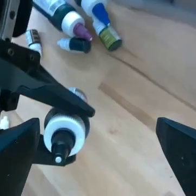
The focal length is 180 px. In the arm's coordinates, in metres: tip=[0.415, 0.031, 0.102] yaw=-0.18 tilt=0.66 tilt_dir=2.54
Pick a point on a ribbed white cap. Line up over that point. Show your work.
Ribbed white cap: pixel (67, 126)
Where the gripper would land: (151, 106)
Offset right in the image ~ -0.020 m
Offset up in the image ~ 0.000 m
Image right, in the arm's axes = (cos(yaw), sin(yaw)) = (cos(-0.18), sin(-0.18)) = (0.984, -0.179)
Image up, in the arm's axes = (-sin(yaw), cos(yaw)) = (0.179, 0.984)
Move = offset right * image right + offset up * image up = -0.020 * (0.984, -0.179) + 0.000 * (0.179, 0.984) = (-0.020, 0.004) m
New position = tip + move = (0.415, 0.031) + (-0.020, 0.004) = (0.395, 0.035) m
Length of the move = sqrt((-0.020)**2 + 0.004**2) = 0.02040 m
Lined up to begin with (within 0.02 m)? 0.02040 >= 0.02, so no
